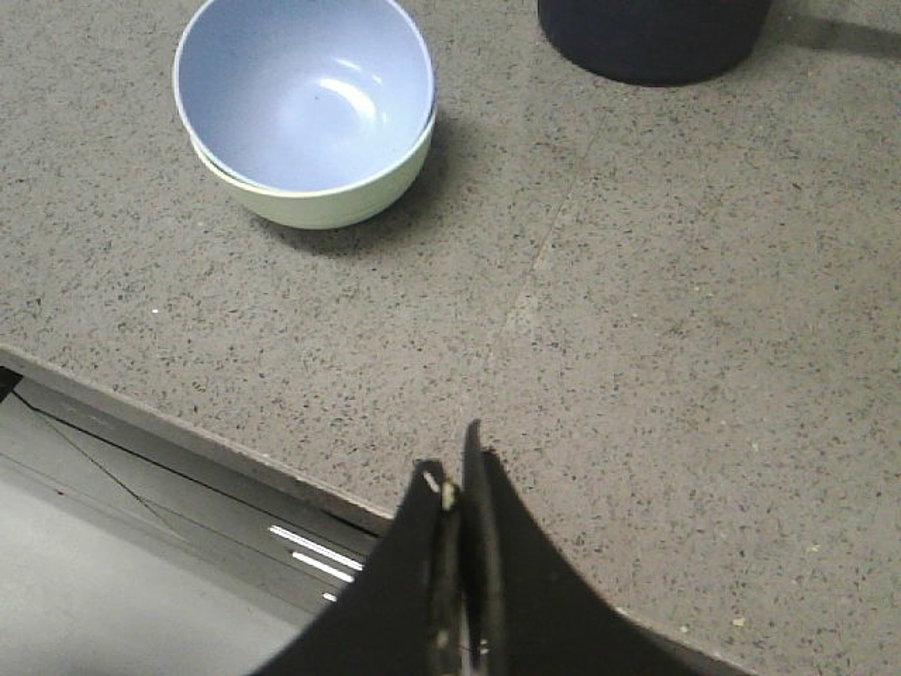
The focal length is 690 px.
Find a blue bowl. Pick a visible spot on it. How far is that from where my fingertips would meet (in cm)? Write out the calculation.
Where the fingertips would meet: pixel (463, 511), depth: about 11.7 cm
Blue bowl: pixel (304, 95), depth: about 40.9 cm
Ahead = object depth - fingertip depth = 40.9 - 11.7 = 29.2 cm
Right of the fingertips: about -8.6 cm
Down from the fingertips: about -16.5 cm
Distance = sqrt(ahead^2 + right^2 + down^2) = sqrt(29.2^2 + (-8.6)^2 + (-16.5)^2) = 34.6 cm
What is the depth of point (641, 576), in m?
0.292
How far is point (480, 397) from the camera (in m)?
0.340
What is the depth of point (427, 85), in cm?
37.3
